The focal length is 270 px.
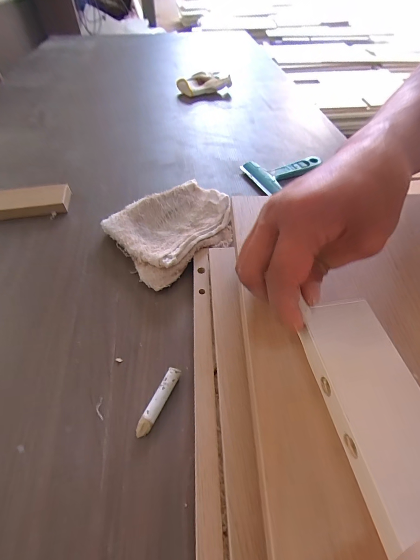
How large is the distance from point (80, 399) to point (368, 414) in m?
0.239

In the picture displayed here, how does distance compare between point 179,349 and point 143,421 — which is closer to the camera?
point 143,421

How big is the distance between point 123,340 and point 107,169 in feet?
1.117

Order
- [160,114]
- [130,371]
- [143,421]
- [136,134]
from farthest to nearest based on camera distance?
[160,114]
[136,134]
[130,371]
[143,421]

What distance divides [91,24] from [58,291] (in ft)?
5.999

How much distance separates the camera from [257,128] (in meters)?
0.603

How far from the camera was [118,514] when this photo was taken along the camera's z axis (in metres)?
0.206

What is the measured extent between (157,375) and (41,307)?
173mm

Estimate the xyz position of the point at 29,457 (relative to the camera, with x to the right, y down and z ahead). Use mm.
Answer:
(-151, 148, 230)

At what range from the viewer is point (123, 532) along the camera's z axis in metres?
0.200

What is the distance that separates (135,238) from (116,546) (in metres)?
0.298

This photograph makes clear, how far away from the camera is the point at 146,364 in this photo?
0.281 meters

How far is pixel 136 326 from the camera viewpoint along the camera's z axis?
304 mm

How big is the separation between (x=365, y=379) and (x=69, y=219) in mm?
425

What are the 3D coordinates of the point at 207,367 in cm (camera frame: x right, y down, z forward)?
(-0.2, 8.4, 26.5)

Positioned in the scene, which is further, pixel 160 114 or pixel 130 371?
pixel 160 114

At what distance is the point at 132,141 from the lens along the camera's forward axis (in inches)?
22.50

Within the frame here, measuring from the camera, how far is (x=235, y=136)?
23.08 inches

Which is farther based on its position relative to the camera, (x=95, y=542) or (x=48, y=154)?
(x=48, y=154)

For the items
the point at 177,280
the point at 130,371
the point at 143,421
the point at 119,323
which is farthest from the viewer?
the point at 177,280

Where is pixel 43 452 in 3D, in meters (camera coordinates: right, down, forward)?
(-0.141, 0.146, 0.232)

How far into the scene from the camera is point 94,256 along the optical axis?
37.3 cm

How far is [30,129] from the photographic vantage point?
0.624 meters
